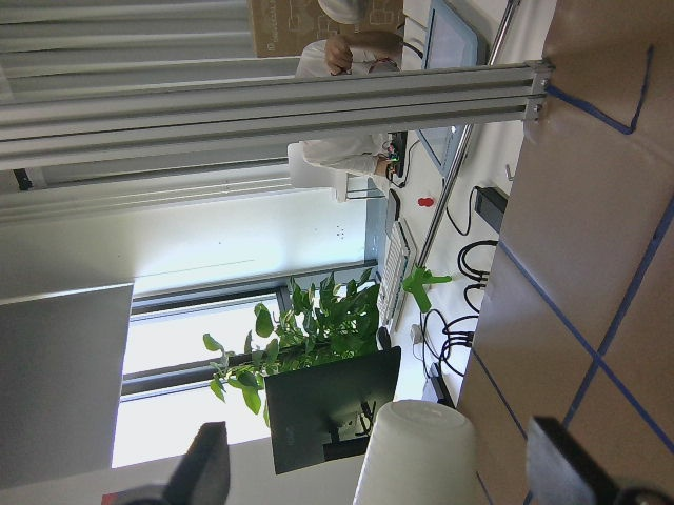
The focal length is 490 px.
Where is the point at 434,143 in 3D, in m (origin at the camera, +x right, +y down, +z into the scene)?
(0.202, -0.232, 1.040)

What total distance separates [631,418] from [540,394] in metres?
0.17

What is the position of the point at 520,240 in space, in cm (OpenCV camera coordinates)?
(25.4, -1.7, 68.5)

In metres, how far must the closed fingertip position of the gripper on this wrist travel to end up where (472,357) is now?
0.78

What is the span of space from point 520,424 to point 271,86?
0.62m

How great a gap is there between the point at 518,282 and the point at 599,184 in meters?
0.22

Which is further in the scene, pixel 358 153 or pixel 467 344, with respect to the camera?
pixel 358 153

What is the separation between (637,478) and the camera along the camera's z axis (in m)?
0.53

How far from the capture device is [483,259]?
3.005 ft

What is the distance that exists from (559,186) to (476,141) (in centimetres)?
35.7

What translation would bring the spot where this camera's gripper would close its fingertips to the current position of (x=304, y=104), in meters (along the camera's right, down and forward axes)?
(-0.048, -0.214, 0.358)

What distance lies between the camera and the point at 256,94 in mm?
504

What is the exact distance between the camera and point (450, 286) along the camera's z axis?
112.5cm

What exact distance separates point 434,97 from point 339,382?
75.3cm

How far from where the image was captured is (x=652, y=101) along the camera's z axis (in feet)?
1.46

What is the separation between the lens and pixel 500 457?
83.8 centimetres

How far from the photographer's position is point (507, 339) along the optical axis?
0.76 meters

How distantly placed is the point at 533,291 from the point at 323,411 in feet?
2.22

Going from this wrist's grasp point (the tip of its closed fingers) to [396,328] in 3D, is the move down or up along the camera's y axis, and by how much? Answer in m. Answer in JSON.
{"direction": "down", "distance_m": 0.190}

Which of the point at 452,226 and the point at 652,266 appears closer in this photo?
the point at 652,266

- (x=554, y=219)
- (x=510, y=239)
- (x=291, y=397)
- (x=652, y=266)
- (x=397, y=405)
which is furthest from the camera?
(x=291, y=397)

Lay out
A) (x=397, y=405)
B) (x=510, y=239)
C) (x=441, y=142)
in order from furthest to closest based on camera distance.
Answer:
(x=441, y=142)
(x=510, y=239)
(x=397, y=405)

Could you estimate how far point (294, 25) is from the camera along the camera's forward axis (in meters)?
2.78

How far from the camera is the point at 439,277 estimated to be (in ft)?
3.65

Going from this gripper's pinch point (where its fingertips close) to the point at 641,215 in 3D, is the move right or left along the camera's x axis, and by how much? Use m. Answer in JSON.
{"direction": "right", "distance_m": 0.283}

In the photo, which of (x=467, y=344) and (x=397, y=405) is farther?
(x=467, y=344)

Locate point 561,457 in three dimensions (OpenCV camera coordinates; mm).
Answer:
(56, 51, 123)
